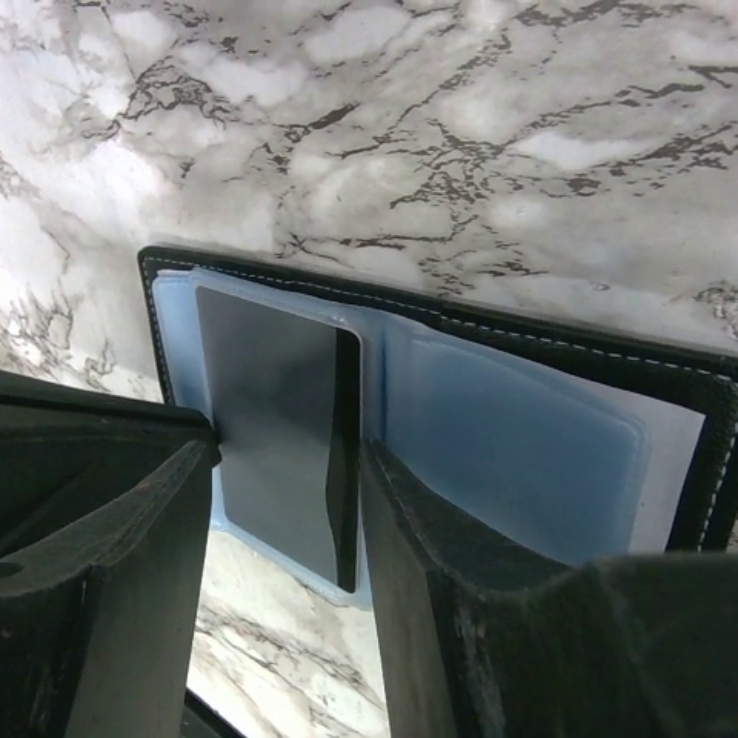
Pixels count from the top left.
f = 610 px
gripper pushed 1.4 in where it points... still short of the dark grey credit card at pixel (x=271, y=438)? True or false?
false
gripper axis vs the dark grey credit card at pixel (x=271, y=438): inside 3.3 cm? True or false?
true
